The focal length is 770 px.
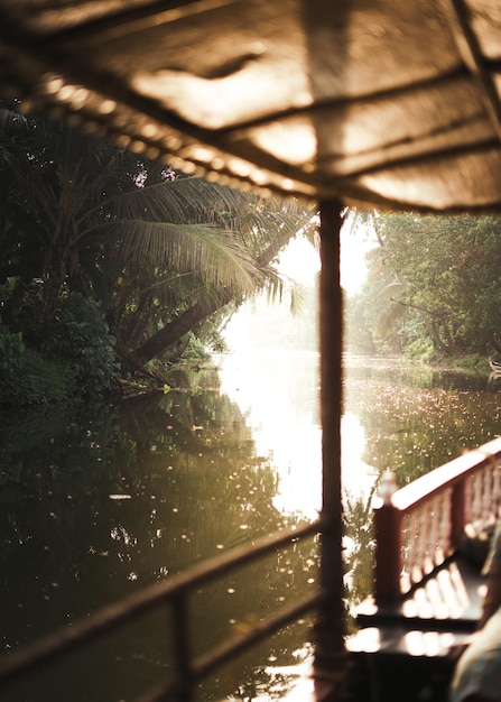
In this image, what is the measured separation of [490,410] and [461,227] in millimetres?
16563

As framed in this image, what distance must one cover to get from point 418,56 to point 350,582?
234 inches

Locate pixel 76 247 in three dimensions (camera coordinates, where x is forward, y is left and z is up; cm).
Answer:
(2119, 476, 284)

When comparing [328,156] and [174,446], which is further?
[174,446]

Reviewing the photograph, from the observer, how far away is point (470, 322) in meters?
38.6

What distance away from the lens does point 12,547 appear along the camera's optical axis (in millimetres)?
8180

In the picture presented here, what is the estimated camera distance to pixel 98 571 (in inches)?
299

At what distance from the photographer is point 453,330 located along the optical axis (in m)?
47.8

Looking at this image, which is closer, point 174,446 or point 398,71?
point 398,71

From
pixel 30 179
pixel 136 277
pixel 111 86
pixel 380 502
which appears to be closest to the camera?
pixel 111 86

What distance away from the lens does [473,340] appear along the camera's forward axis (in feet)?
140

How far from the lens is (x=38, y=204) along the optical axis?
20.7 metres

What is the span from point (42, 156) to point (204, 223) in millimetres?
5003

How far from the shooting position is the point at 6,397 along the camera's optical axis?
19.1 m

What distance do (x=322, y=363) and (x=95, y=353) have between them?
18.8 m

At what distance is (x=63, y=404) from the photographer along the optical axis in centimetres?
2056

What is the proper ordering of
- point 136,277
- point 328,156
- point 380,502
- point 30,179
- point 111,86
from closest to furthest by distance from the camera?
1. point 111,86
2. point 328,156
3. point 380,502
4. point 30,179
5. point 136,277

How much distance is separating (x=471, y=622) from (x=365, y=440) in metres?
11.3

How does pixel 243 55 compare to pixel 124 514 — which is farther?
pixel 124 514

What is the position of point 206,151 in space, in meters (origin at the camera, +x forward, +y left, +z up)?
(3.09, 0.17, 0.80)

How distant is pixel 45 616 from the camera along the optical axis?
6480mm

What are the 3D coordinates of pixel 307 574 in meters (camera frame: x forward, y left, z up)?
(7.62, -0.56, -2.20)

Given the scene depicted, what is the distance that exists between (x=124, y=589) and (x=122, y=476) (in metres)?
4.90
